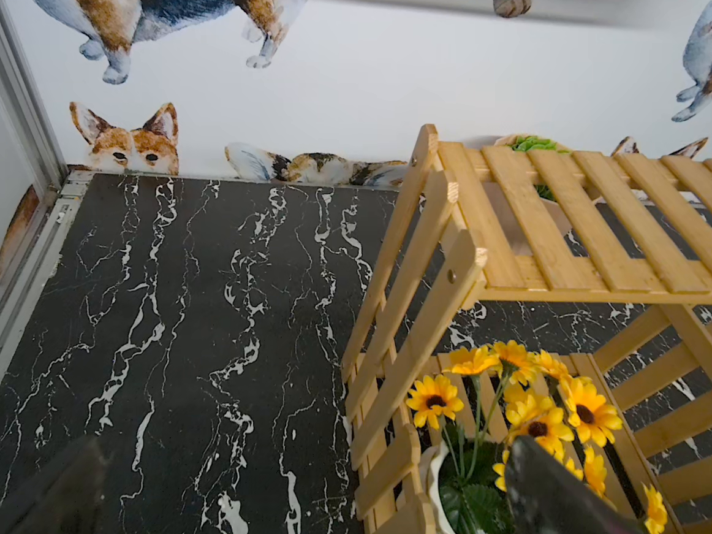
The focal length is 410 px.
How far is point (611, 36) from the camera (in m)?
0.526
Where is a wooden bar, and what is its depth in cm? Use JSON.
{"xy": [651, 238], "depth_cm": 21.0}
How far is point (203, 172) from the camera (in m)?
0.636
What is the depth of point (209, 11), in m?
0.478
